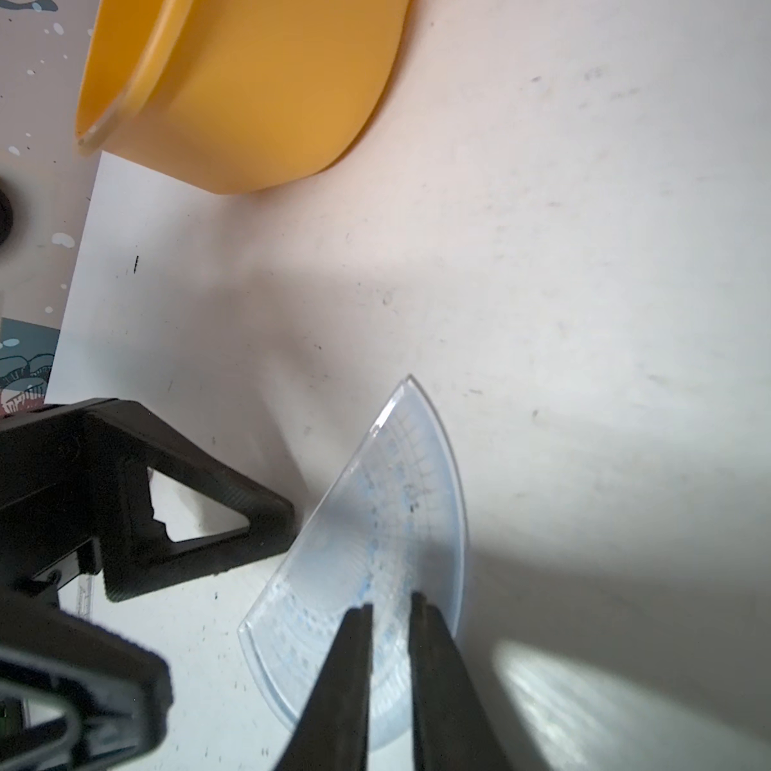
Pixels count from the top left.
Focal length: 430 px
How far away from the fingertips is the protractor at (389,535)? Close to 0.021 m.
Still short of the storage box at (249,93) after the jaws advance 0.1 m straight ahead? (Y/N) N
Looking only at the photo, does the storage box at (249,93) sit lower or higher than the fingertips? In the photo, the storage box at (249,93) appears higher than the fingertips.
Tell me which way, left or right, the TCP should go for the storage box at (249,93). I'd say left.
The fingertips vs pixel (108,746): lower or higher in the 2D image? In the 2D image, the fingertips appear higher than pixel (108,746).
